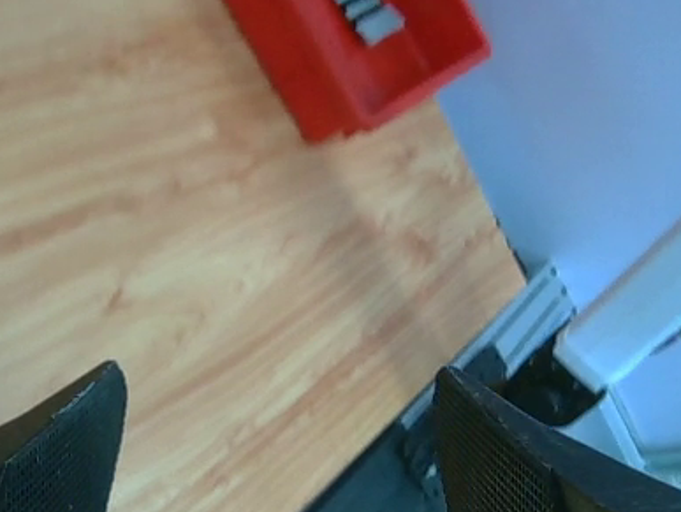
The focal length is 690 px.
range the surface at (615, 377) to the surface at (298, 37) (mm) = 378
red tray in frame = YES
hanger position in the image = Not in frame
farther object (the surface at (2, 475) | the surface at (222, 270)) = surface at (222, 270)
